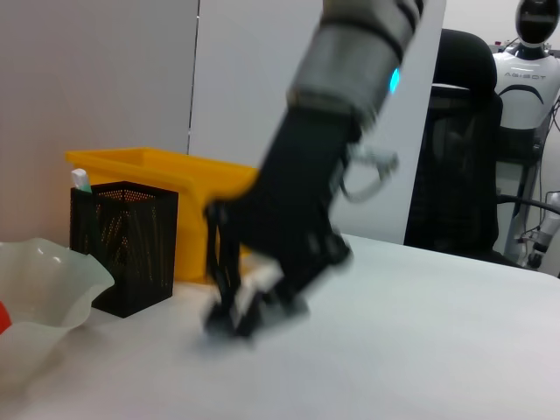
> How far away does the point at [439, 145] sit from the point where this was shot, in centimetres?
The range from the camera to the point at [439, 145] is 198.3 cm.
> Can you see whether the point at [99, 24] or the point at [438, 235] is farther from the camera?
Of the pair the point at [99, 24] and the point at [438, 235], the one farther out is the point at [438, 235].
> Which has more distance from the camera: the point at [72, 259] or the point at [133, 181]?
Of the point at [133, 181] and the point at [72, 259], the one sitting further away is the point at [133, 181].
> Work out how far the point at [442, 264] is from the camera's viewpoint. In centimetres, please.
The camera depth at the point at [442, 264] is 75.9 cm.
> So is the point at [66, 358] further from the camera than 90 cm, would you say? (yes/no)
No
